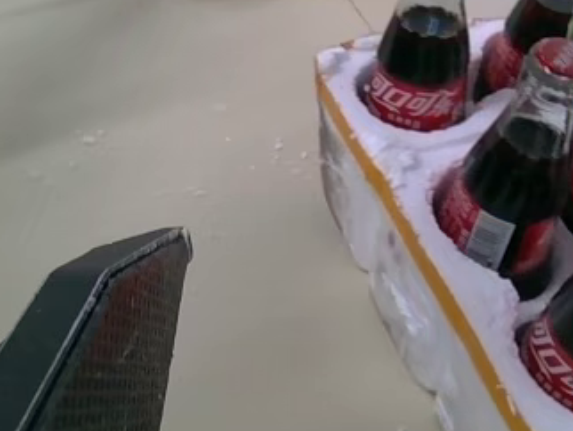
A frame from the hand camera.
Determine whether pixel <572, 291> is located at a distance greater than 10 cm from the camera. Yes.
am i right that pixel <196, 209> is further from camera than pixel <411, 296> Yes.
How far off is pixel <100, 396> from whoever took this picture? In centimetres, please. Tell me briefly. Pixel <100, 396> sits about 7.0 cm away.
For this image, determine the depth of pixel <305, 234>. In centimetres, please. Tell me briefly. Roughly 42.3 cm from the viewpoint.
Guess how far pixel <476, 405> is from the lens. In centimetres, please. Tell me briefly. Its depth is about 28.7 cm.
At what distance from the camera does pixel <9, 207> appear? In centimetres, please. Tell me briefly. I'd say 43.0 cm.
